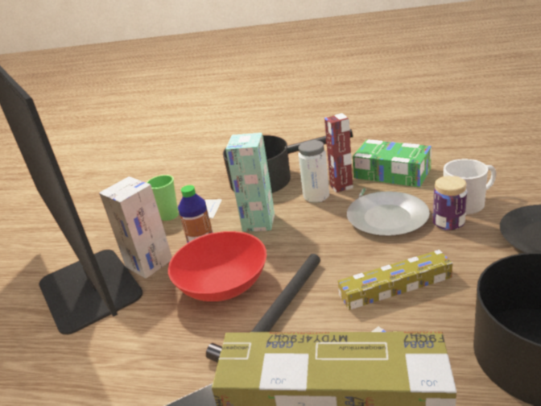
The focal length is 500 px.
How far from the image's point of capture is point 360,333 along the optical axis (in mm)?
439

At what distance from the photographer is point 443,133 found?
143.2cm

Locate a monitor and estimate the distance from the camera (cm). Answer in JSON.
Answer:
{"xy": [70, 280], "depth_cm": 105.3}

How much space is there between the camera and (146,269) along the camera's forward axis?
1034 millimetres

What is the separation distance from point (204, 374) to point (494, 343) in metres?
0.437

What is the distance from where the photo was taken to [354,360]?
0.415m

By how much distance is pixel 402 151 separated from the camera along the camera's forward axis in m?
1.233

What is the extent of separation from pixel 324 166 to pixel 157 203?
1.343 feet

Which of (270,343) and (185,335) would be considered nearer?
(270,343)

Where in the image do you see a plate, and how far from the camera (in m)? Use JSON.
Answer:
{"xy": [388, 213], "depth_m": 1.119}

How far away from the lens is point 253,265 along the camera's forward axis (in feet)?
3.276

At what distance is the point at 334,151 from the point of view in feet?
3.856

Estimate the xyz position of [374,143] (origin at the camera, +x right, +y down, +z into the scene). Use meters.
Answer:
(0.268, -0.152, 1.288)

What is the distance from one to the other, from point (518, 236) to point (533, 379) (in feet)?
1.275

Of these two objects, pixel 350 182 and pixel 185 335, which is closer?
pixel 185 335

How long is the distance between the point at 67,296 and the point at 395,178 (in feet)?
2.586

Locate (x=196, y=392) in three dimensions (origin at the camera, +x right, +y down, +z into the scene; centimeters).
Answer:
(-11.4, 29.1, 76.5)

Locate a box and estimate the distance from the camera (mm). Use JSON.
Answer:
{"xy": [392, 163], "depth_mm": 1203}

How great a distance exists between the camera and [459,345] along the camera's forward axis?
2.578 feet
